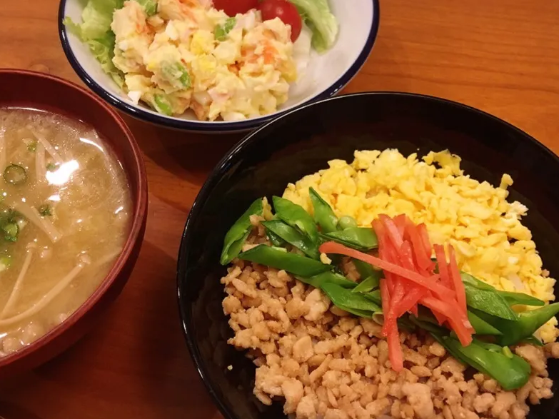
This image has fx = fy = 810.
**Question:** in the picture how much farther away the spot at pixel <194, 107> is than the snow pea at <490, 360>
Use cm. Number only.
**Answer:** 8.5

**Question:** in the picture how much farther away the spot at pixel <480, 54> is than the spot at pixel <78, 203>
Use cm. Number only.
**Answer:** 10.4

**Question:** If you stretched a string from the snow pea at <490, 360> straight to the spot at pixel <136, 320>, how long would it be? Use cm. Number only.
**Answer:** 13.5

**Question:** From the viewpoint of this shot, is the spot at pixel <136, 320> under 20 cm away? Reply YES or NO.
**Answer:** NO

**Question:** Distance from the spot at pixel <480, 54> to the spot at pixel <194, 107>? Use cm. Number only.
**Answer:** 15.1

